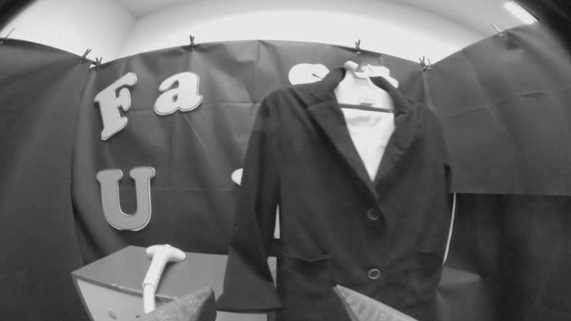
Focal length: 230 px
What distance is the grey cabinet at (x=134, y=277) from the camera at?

15.1 inches

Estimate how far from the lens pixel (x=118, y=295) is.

12.4 inches

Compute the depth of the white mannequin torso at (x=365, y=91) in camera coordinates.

18.9 inches

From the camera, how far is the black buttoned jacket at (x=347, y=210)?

14.9 inches

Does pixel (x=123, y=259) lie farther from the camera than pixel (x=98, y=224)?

no

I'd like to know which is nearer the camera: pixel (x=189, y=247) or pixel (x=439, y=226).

pixel (x=439, y=226)

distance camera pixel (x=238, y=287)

14.2 inches

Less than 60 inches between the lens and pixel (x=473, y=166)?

yes

